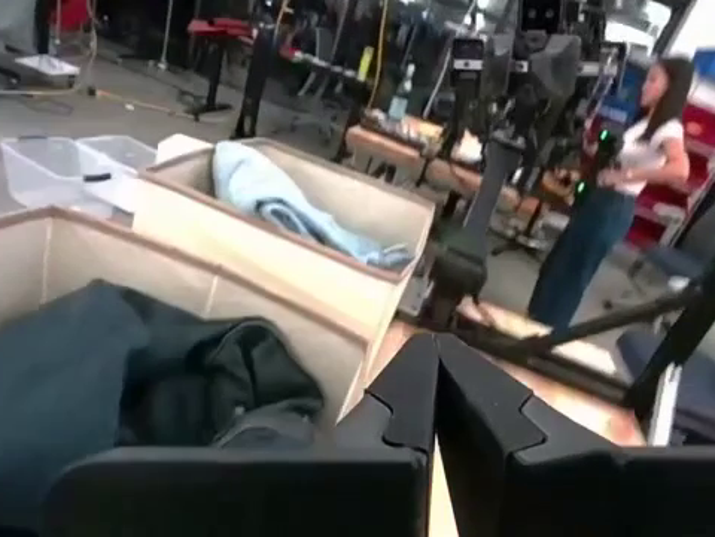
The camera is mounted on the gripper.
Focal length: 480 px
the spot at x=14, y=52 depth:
369.5 centimetres
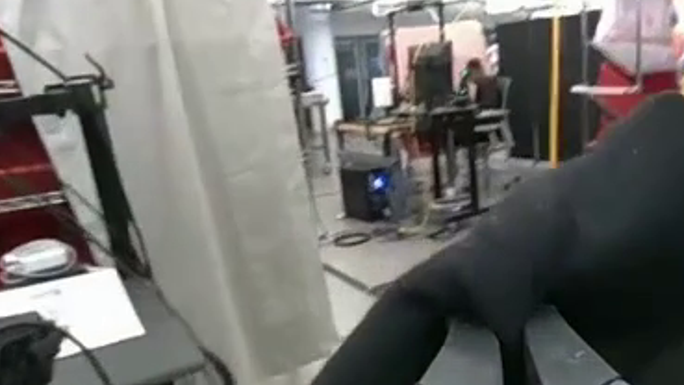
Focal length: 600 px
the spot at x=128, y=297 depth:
110.6 centimetres
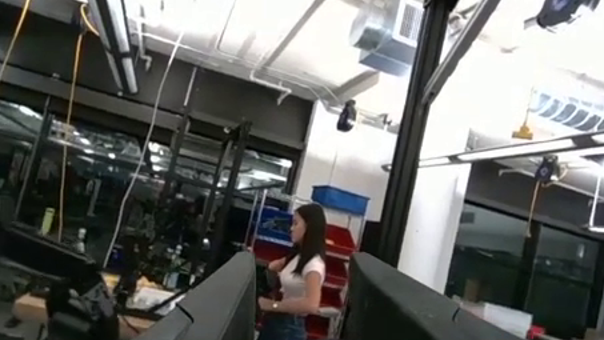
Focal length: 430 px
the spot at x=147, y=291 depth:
209.5 centimetres
